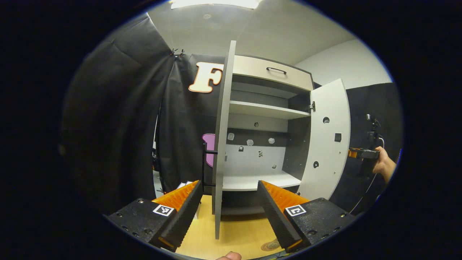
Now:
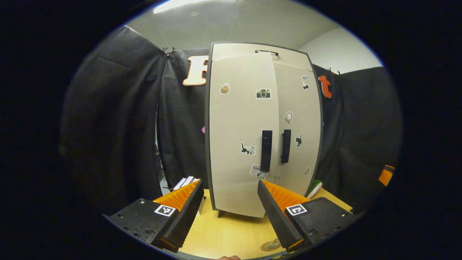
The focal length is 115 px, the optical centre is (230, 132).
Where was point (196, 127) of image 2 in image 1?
[197, 133]
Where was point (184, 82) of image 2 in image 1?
[190, 88]
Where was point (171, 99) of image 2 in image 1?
[175, 103]
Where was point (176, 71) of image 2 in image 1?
[182, 75]
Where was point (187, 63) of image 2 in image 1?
[194, 68]
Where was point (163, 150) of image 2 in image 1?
[161, 153]
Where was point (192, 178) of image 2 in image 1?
[190, 181]
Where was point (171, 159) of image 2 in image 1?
[169, 163]
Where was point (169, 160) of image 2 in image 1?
[167, 164]
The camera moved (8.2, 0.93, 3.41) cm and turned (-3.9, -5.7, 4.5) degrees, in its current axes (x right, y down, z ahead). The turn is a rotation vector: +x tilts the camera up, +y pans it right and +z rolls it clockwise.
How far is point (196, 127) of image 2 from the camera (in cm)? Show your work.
In image 1: (197, 133)
Lens distortion: small
Without the rotation = (197, 133) rotated by (3.9, 5.7, -4.5) degrees = (209, 127)
Parallax in x = 209 - 196 = 13 px
Pixels from centre = 209 - 230 = -21 px
Depth = (focal length * move right - pixels from centre * move ahead) / parallax = (115 * 8.2 - (-21) * 3.41) / 13 = (943 - (-71.61)) / 13 = 1014.61 / 13 = 78.0 cm
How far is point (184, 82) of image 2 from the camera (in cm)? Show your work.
In image 1: (190, 88)
Lens distortion: too large to triangulate
Estimated depth: about 70.7 cm
